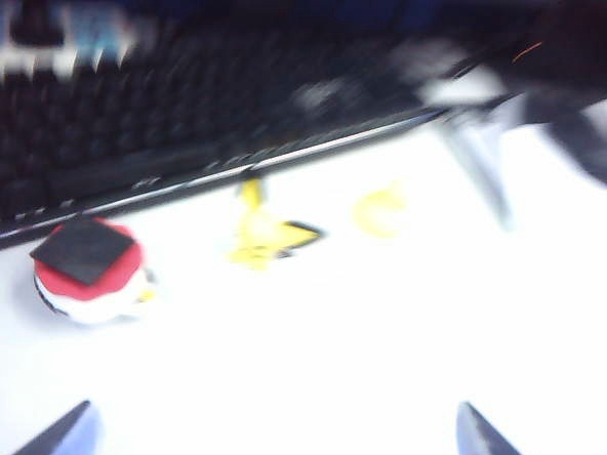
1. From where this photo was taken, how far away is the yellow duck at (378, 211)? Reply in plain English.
From the viewpoint of this photo, the yellow duck at (378, 211) is 0.385 metres away.
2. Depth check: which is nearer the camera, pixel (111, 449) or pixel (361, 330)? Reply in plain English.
Weighing pixel (111, 449) against pixel (361, 330) for camera distance, the nearer is pixel (111, 449).
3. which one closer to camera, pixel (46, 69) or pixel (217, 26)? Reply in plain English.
For pixel (46, 69) versus pixel (217, 26), closer to the camera is pixel (46, 69).
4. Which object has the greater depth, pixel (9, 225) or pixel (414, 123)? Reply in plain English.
For pixel (9, 225) versus pixel (414, 123), the deeper object is pixel (414, 123).
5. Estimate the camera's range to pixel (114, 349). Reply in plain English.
Pixel (114, 349) has a depth from the camera of 0.264 metres.
